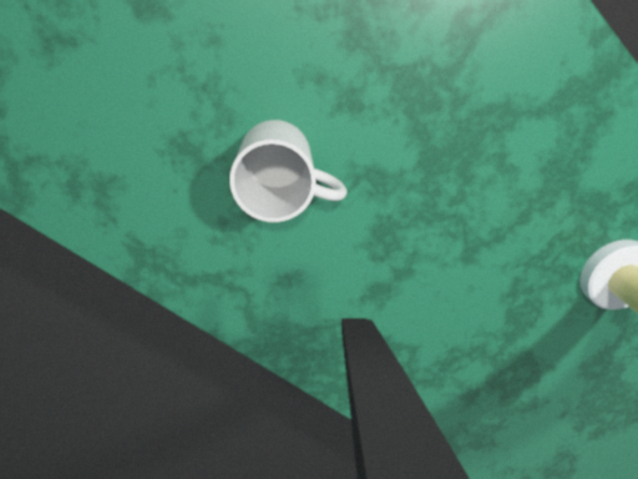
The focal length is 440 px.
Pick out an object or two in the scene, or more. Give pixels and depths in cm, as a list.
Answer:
- mug (278,174): 47.2 cm

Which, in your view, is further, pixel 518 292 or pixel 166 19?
pixel 518 292

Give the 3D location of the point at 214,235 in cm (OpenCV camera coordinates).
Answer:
(-11.8, -0.5, 50.1)

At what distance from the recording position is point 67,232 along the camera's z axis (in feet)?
1.599

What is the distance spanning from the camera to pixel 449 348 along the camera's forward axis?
1.947 ft

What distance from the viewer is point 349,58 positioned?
43.2 centimetres

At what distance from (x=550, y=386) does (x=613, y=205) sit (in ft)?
0.910

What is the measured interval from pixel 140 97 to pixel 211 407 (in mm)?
1645

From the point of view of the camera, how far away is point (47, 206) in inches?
18.64

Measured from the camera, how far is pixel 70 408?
177.8 cm

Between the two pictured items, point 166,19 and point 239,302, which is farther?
point 239,302

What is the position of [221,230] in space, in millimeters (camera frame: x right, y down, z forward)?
(-111, -11, 499)

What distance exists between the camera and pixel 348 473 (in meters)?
2.053

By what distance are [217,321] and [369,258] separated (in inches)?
8.05

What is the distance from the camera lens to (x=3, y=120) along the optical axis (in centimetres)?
43.4

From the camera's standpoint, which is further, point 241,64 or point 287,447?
point 287,447

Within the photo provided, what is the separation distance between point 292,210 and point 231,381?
153.0 centimetres

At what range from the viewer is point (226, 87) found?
1.428ft
